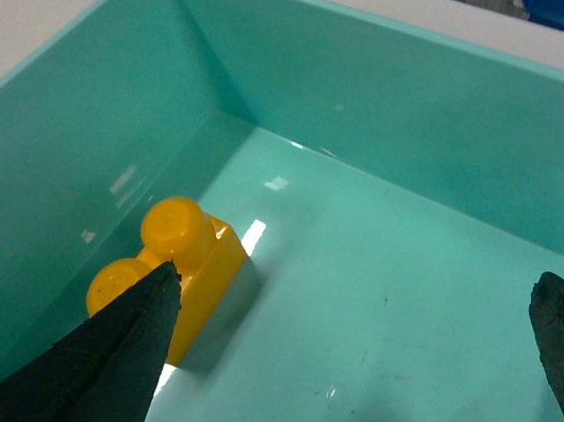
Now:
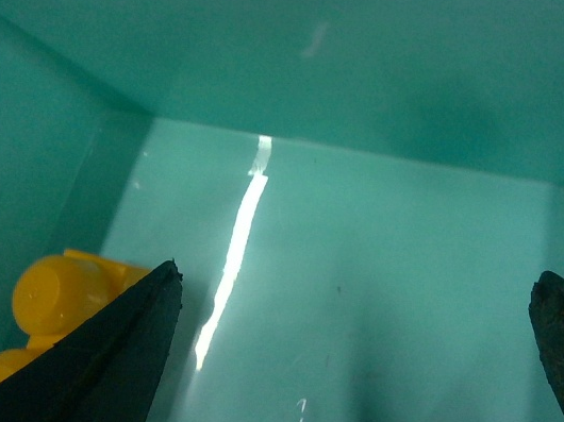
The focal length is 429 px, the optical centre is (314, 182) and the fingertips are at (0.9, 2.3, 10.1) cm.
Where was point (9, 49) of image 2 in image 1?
[180, 35]
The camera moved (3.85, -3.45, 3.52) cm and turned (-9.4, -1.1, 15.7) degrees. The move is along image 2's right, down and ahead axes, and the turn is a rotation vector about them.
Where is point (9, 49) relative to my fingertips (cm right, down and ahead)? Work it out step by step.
In image 1: (180, 35)
Lens distortion: small
Without the rotation = (180, 35) rotated by (9.4, 1.1, -15.7) degrees = (134, -2)
Disparity in x = 134 - 9 = 125 px
Pixels from centre = 134 - 314 = -180 px
Depth = (focal length · move right - pixels from centre · move ahead) / disparity = (429 · 3.85 - (-180) · 3.52) / 125 = (1651.65 - (-633.6)) / 125 = 2285.25 / 125 = 18.3 cm
Right of the camera = (x - centre x) · depth / focal length = (9 - 314) · 18.3 / 429 = -13.0 cm
Down from the camera = (y - centre y) · depth / focal length = (49 - 182) · 18.3 / 429 = -5.7 cm
From the fingertips = (right, down, depth) - fingertips = (-13.0, -5.7, 18.3) - (0.9, 2.3, 10.1) = (-13.9, -8.0, 8.2) cm
Between the fingers? no
